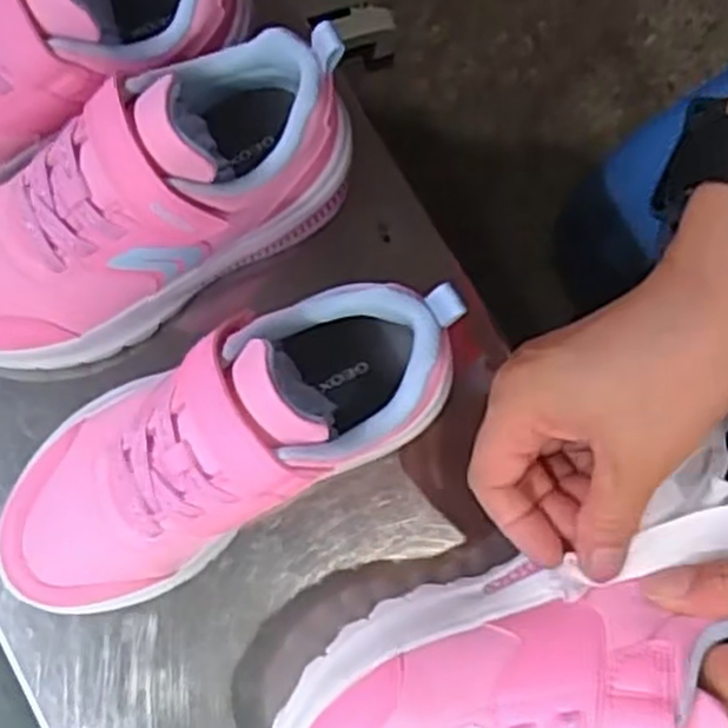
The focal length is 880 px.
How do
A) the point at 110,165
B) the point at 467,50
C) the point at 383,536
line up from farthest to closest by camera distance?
the point at 467,50 → the point at 383,536 → the point at 110,165

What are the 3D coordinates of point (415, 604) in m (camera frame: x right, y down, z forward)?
(0.019, 0.092, 0.338)

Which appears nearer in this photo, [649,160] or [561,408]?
[561,408]

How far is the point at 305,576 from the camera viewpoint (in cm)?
38.6

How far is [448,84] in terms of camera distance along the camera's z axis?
3.979ft

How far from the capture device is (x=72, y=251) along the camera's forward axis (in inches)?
13.37

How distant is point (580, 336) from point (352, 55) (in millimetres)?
942

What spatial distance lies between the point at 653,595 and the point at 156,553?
0.590 feet

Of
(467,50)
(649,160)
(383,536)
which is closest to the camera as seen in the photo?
(383,536)

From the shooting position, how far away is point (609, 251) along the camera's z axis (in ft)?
2.362

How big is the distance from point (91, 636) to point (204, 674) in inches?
2.06

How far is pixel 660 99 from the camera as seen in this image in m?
1.223

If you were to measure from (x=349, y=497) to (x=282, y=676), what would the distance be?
0.103m

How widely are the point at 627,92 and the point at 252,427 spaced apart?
42.12 inches

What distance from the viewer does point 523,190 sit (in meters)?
1.202

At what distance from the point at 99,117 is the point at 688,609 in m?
0.276

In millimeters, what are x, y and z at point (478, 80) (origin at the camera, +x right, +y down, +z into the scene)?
(151, -385, 1225)

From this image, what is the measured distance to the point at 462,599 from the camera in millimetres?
342

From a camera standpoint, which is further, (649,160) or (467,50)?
(467,50)

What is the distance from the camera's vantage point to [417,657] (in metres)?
0.319

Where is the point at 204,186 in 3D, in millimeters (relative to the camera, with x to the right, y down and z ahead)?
(-61, -68, 329)

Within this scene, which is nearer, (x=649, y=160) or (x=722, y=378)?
(x=722, y=378)

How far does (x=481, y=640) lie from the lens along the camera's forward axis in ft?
1.069
